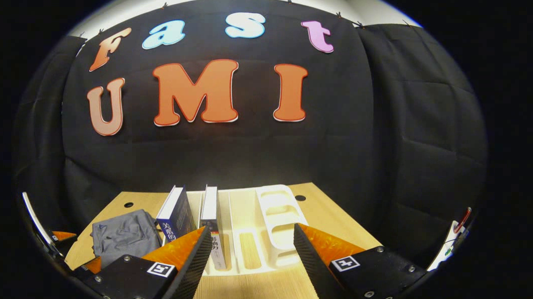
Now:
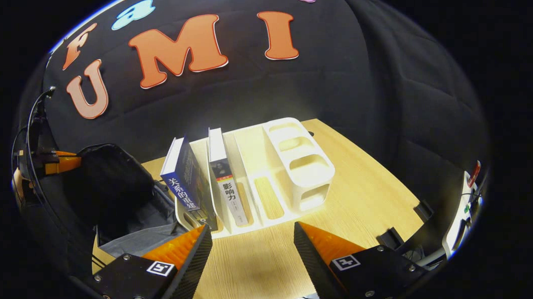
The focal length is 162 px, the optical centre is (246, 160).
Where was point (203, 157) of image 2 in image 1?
[197, 207]
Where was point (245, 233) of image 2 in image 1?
[222, 276]
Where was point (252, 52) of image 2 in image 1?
[261, 110]
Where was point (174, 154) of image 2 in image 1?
[172, 201]
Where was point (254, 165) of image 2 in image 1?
[242, 221]
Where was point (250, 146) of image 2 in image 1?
[240, 206]
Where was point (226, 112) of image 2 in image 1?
[226, 169]
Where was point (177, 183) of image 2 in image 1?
[169, 227]
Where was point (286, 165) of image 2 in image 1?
[269, 229]
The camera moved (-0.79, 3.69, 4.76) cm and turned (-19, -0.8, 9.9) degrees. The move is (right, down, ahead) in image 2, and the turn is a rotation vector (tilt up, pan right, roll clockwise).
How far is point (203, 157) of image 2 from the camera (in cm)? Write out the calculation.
Match in image 1: (197, 207)
Lens distortion: too large to triangulate
Estimated depth: about 45.5 cm
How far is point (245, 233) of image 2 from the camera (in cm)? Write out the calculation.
Match in image 1: (222, 276)
Lens distortion: too large to triangulate
Estimated depth: about 36.9 cm
